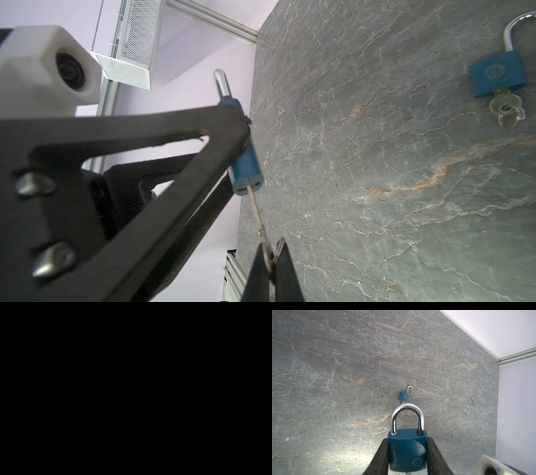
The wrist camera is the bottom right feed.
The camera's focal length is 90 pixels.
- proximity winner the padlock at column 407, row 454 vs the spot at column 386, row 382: The padlock at column 407, row 454.
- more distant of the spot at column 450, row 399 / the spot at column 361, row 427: The spot at column 450, row 399.
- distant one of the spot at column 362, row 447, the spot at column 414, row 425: The spot at column 414, row 425.
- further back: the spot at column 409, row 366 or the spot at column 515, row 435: The spot at column 515, row 435.
